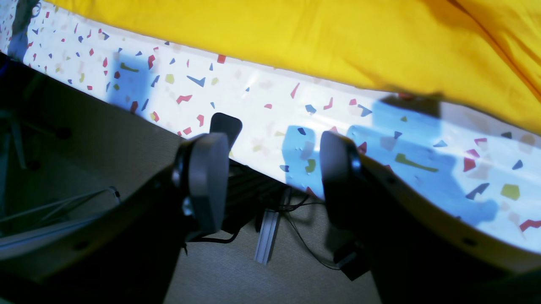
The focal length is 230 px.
Q1. What distance separates the surface at (x=441, y=21) from the camera?
A) 7.6cm B) 16.7cm C) 36.8cm
A1. B) 16.7cm

Q2. So how far away from us is the surface at (x=481, y=121) in this picture?
A) 16.8cm B) 11.1cm
A2. A) 16.8cm

Q3. From this vantage point, how far off is the surface at (x=217, y=104)?
A) 52.8cm B) 24.5cm
A3. B) 24.5cm

Q4. Compare the depth of the surface at (x=275, y=71) and the surface at (x=184, y=204); which is closer to the camera?
A) the surface at (x=275, y=71) B) the surface at (x=184, y=204)
A4. B) the surface at (x=184, y=204)

Q5. How much distance separates the camera from the surface at (x=522, y=30)?
A) 14.6cm B) 25.8cm
A5. A) 14.6cm

Q6. Not the pixel distance, the real one: how far is the surface at (x=522, y=30) from the surface at (x=441, y=21)?
A) 4.7cm B) 1.1cm C) 2.2cm
A6. A) 4.7cm

Q7. Can you tell how far the surface at (x=425, y=162) is from the camera?
A) 18.2cm B) 10.8cm
A7. A) 18.2cm

